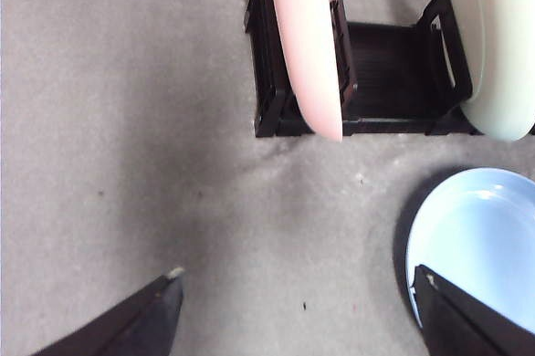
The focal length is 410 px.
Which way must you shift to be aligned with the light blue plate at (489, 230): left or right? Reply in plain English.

Horizontally, the light blue plate at (489, 230) is offset from the gripper to the right.

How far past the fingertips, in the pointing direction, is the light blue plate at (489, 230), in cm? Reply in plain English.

Measured along the approach axis, the fingertips are short of the light blue plate at (489, 230) by 25.0 centimeters.

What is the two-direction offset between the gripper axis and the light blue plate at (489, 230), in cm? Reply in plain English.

To center the light blue plate at (489, 230) on the tool axis, the gripper moves 18.1 centimeters to the right and 11.3 centimeters down.

